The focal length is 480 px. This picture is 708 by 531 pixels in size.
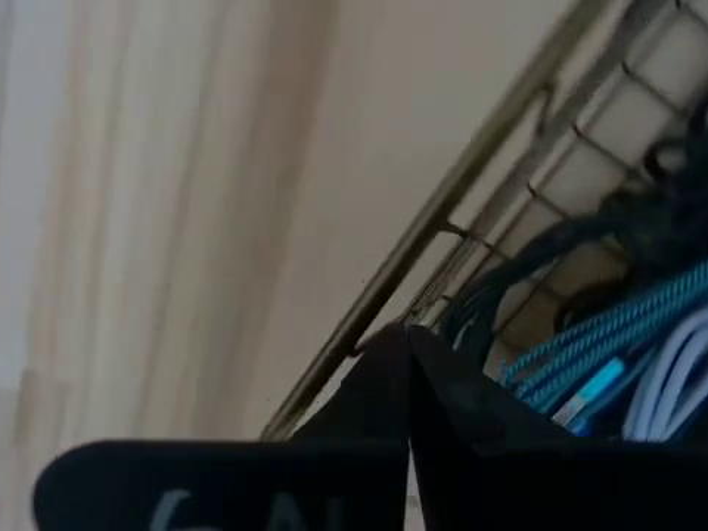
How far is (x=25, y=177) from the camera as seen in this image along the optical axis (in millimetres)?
229

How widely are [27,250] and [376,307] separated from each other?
6.77 inches

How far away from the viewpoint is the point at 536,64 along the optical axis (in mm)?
188

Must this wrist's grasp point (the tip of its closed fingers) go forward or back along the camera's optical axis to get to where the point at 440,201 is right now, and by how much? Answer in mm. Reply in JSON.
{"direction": "forward", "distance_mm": 92}

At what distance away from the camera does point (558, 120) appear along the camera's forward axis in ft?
0.623

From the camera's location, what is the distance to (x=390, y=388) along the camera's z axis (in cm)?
7.3

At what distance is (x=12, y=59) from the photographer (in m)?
0.222

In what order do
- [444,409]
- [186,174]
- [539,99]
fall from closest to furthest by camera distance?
1. [444,409]
2. [539,99]
3. [186,174]

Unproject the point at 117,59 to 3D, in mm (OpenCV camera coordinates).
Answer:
(-105, -91, 214)

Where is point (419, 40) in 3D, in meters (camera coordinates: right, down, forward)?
(0.027, -0.092, 0.194)

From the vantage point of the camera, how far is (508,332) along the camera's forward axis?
20.4cm

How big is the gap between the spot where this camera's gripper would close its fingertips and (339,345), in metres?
0.111

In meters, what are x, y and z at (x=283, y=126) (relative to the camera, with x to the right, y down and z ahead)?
(-0.030, -0.060, 0.207)

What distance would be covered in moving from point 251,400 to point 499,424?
0.184 metres

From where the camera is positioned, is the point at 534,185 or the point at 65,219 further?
the point at 65,219

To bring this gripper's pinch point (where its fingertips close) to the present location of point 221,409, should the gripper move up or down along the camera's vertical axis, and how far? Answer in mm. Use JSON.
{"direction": "down", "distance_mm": 49}

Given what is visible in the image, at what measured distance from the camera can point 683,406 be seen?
174 mm

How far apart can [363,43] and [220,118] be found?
6.9 centimetres

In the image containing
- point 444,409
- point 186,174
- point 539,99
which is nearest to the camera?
point 444,409

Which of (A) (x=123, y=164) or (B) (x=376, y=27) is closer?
(B) (x=376, y=27)

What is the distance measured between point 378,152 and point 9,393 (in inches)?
8.79

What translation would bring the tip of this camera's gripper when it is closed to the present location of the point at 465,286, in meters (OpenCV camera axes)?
(0.034, -0.011, 0.094)

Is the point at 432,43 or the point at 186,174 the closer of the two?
the point at 432,43

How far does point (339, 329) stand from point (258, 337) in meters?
0.039

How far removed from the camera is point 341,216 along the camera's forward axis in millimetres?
209

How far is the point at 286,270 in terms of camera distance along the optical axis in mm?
216

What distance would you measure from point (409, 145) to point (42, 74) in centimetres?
17.1
